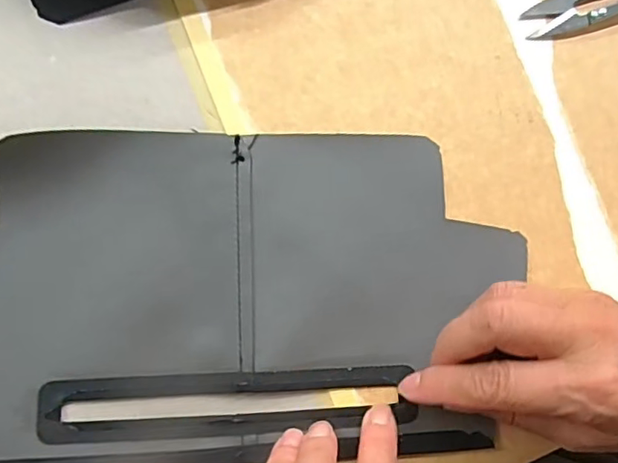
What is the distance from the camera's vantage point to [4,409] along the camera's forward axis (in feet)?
0.900

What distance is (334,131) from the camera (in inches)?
11.77

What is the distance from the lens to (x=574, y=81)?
0.303 m

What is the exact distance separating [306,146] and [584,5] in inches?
6.95

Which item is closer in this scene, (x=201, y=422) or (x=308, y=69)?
(x=201, y=422)

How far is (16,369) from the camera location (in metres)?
0.276

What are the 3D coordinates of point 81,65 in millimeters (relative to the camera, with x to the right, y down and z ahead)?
(-113, -83, 304)

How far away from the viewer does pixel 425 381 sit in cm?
25.3

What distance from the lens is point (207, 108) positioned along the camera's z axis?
0.984ft

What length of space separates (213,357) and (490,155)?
179mm

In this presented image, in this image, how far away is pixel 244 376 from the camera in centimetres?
27.5

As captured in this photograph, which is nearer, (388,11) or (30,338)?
(30,338)

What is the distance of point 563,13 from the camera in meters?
0.306

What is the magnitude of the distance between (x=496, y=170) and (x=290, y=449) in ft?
0.586

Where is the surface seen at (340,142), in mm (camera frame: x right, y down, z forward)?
(18, -47, 298)

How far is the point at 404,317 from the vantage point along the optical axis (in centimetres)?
28.3

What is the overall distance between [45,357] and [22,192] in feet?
0.261

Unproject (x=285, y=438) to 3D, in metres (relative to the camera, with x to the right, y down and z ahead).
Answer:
(-0.011, 0.100, 0.268)

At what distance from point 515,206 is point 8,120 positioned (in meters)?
0.258

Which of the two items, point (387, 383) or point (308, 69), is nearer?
point (387, 383)

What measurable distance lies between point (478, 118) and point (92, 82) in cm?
20.0
